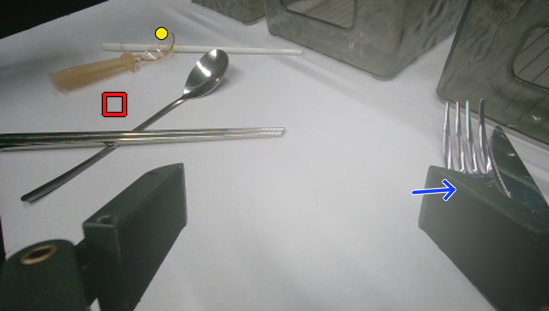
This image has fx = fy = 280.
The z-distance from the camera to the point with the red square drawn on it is 25.6 cm.
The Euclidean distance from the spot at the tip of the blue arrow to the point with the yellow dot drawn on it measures 36.5 cm.
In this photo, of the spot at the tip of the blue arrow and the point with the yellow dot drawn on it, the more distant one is the point with the yellow dot drawn on it.
